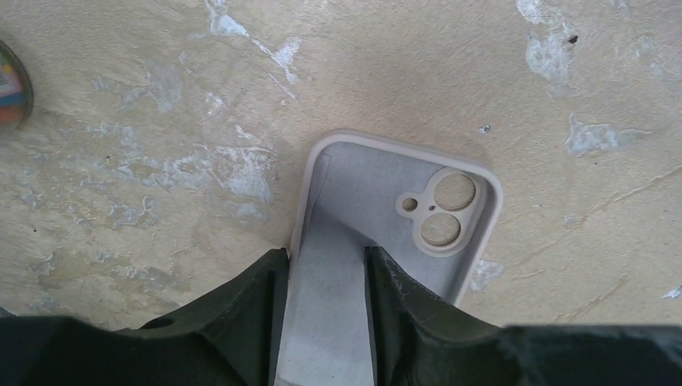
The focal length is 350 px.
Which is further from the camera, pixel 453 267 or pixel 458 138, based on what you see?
pixel 453 267

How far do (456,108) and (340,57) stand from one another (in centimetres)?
4.6

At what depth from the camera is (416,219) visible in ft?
0.48

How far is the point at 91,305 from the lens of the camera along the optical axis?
0.593 feet

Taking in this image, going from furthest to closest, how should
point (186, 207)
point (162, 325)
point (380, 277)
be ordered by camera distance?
point (186, 207) > point (380, 277) > point (162, 325)

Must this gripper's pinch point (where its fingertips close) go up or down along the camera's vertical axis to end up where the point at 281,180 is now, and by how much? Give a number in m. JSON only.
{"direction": "up", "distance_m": 0.031}

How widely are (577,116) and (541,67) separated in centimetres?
2.4

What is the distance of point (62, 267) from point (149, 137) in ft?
0.30

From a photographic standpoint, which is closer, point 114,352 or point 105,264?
point 114,352

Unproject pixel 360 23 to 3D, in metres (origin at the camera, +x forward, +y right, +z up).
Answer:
(0.118, 0.005, 0.059)

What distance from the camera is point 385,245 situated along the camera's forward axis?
15.3cm

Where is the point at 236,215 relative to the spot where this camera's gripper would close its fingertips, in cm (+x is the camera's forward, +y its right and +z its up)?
(0.4, -4.0, 1.7)

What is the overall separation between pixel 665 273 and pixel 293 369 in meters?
0.18

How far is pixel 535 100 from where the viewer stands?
0.12m

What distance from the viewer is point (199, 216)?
154 millimetres

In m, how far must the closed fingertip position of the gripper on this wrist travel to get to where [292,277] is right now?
0.03

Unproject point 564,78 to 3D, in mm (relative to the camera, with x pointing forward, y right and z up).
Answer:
(120, 77, 41)

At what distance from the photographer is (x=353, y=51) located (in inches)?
4.80

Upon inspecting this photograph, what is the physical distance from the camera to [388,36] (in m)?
0.12

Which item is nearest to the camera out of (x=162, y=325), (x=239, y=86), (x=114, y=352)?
(x=114, y=352)

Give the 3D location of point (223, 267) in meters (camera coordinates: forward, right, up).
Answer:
(0.164, -0.059, -0.034)

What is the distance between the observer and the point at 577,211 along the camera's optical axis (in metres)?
0.14

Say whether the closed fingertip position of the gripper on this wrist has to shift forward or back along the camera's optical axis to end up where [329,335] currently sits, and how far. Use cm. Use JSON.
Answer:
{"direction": "forward", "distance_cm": 2.8}

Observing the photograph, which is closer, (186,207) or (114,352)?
(114,352)

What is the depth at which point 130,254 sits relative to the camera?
0.17 metres

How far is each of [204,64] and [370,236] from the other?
95 mm

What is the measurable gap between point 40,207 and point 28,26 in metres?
0.08
